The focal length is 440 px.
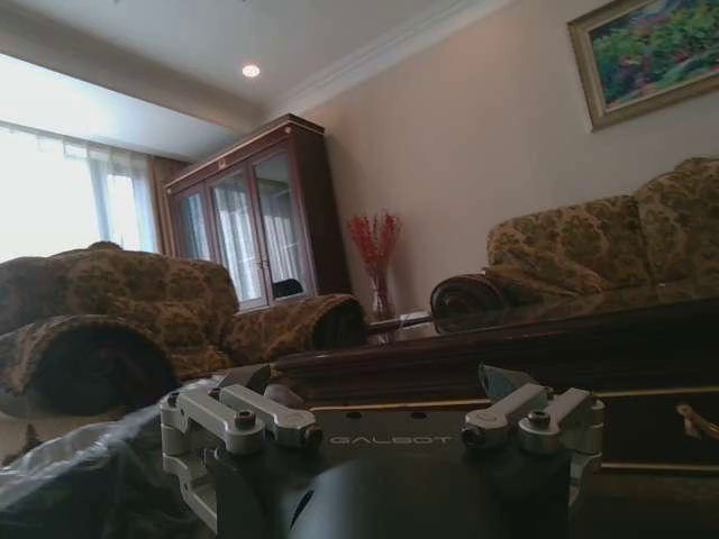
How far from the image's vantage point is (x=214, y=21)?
2.672m

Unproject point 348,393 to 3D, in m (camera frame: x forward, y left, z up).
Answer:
(0.773, 0.009, -0.213)

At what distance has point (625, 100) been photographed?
2312 mm

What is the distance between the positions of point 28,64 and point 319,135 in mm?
1826

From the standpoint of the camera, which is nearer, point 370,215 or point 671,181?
point 671,181

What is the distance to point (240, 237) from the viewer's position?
345.8 centimetres

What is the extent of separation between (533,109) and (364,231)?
49.92 inches

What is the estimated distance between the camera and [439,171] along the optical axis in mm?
2907

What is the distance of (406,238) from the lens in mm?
3053

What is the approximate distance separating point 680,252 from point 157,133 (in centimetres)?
356.0

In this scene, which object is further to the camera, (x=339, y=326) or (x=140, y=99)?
(x=140, y=99)

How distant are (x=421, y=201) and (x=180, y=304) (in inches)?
70.88

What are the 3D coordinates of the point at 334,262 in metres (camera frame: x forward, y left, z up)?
(3.199, 0.142, 0.076)

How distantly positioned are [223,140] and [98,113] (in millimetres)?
993

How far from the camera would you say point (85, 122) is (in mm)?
3202

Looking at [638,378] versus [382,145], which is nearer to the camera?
[638,378]

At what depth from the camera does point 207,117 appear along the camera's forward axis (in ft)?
11.259

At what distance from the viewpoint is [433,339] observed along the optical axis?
0.664 meters

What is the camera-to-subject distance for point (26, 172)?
315.3 cm

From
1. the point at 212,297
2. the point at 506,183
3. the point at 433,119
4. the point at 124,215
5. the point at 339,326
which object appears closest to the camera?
the point at 339,326

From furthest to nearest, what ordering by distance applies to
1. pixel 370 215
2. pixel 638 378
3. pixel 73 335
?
pixel 370 215 > pixel 73 335 > pixel 638 378

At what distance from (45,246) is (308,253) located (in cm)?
191.2

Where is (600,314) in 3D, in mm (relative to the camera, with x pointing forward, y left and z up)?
(541, -307, -53)
